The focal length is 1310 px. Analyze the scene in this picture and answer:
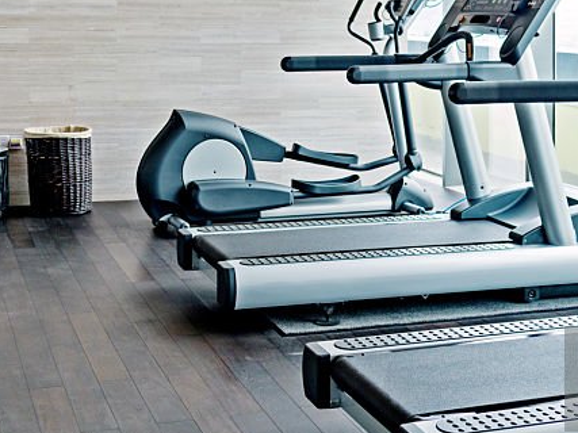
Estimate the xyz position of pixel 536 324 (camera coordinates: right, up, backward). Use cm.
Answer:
(74, -32, -390)

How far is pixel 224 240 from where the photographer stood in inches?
212

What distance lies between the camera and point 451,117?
5.84 metres

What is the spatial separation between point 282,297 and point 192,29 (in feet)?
11.8

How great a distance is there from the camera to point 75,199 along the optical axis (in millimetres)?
7505

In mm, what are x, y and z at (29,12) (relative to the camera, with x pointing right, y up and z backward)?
(-1489, 1176, -7789)

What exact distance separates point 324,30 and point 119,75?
1.28 meters

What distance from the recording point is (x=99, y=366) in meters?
4.29

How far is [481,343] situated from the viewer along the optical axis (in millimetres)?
3603

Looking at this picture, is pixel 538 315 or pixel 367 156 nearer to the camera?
pixel 538 315

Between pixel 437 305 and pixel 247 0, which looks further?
pixel 247 0

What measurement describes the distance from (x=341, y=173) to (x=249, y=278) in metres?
3.60

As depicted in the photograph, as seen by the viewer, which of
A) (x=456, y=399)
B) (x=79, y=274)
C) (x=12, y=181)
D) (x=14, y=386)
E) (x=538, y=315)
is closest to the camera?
(x=456, y=399)

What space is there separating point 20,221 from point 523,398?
474 cm

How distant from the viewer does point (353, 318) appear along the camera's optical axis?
4.88m

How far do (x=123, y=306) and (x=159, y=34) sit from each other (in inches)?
124

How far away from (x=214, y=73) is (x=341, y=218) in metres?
2.23

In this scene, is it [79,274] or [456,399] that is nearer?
[456,399]

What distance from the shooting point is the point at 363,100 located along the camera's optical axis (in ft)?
27.1

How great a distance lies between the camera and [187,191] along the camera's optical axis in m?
6.28

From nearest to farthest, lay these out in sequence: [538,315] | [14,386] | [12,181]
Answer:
[14,386] → [538,315] → [12,181]

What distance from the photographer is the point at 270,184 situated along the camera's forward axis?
635cm

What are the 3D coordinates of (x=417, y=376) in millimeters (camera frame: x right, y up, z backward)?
(321, -401, -3264)
